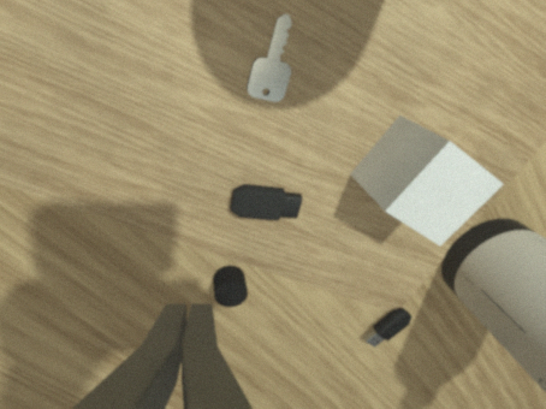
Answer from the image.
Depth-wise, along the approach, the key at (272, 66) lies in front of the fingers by 0.100 m.
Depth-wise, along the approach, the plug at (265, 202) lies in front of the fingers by 0.118 m.
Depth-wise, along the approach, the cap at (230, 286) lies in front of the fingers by 0.131 m.
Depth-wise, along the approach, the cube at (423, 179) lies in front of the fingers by 0.083 m.
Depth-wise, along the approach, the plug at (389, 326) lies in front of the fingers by 0.166 m.
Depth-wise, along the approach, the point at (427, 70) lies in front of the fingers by 0.112 m.
